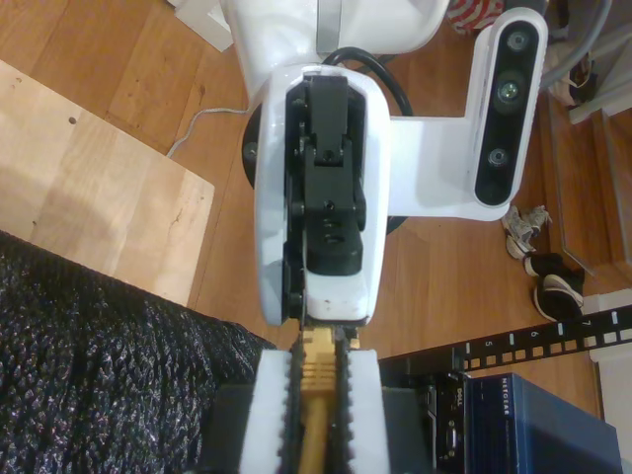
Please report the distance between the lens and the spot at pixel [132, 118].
1702 mm
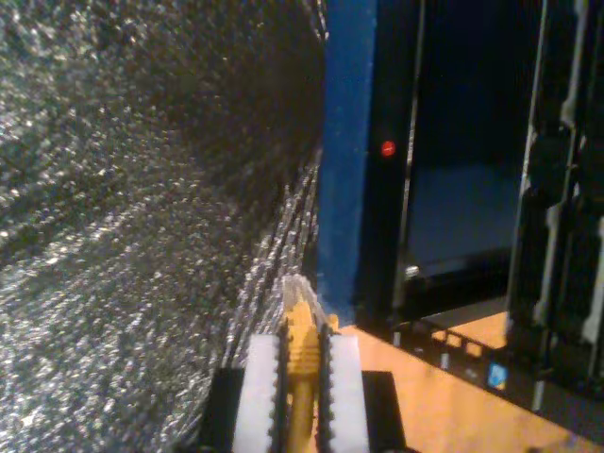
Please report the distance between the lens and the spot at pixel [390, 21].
394 mm
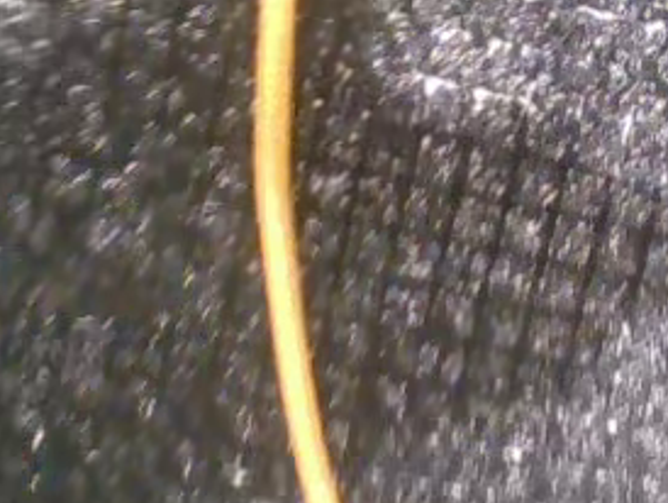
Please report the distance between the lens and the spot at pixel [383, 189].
260 mm
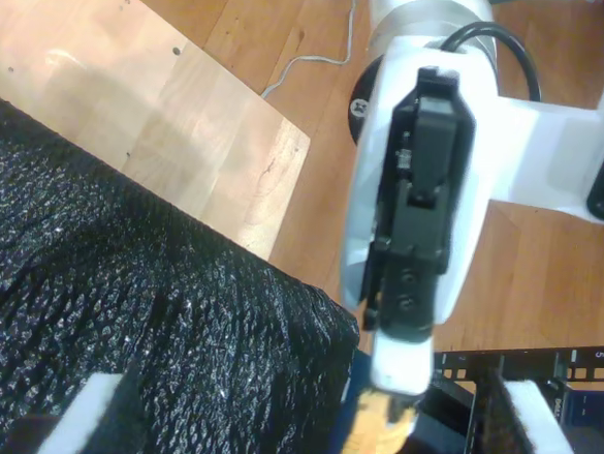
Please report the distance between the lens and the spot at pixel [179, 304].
488 mm
